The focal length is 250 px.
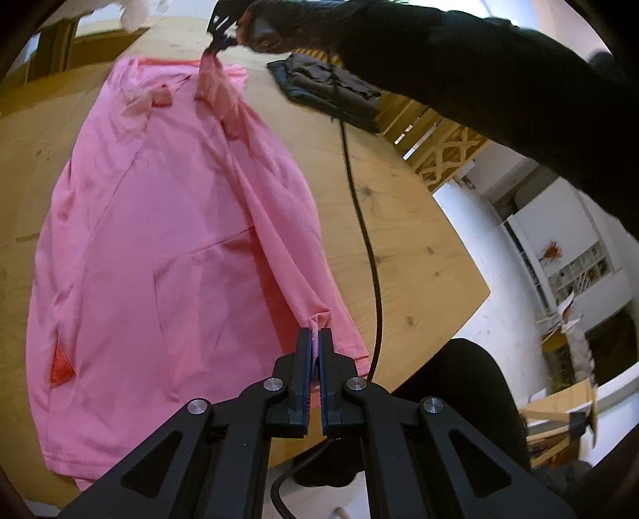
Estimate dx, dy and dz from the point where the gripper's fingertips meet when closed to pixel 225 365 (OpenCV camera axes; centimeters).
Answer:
(-5.4, 2.4, 0.5)

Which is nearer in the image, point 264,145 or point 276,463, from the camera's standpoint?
point 276,463

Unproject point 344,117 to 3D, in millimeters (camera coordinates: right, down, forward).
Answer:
(64, -329, 454)

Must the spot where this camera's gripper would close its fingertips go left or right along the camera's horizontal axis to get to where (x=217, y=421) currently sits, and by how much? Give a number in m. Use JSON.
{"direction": "left", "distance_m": 0.029}

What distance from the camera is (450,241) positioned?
408mm

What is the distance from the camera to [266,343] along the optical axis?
0.156 meters

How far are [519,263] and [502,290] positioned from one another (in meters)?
1.526

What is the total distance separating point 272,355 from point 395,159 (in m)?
0.494

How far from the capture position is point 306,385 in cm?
7.7

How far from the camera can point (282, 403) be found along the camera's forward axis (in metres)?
0.070

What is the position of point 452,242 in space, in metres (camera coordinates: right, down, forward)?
(0.260, -0.052, 0.411)

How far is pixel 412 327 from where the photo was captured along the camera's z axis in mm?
240

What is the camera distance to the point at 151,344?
0.117 meters

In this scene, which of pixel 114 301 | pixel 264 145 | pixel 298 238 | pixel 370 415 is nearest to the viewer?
pixel 370 415

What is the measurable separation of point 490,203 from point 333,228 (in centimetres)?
429.7

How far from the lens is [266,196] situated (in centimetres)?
19.8

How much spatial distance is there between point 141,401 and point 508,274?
307.1 centimetres

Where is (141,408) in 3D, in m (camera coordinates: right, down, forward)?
(-0.096, 0.077, 0.095)

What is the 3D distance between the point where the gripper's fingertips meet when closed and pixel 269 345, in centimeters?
4.2

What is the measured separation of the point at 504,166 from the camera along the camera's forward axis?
2621mm

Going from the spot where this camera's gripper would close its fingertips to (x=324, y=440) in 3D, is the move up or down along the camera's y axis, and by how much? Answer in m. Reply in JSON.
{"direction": "down", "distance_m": 0.086}

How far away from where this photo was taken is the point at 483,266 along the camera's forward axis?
5.890 ft

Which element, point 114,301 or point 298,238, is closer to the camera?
point 114,301

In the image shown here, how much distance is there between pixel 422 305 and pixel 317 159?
23.4 cm

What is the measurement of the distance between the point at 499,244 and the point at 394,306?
3.185 metres

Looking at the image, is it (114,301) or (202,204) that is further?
(202,204)

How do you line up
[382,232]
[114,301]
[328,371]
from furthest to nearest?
[382,232] > [114,301] > [328,371]
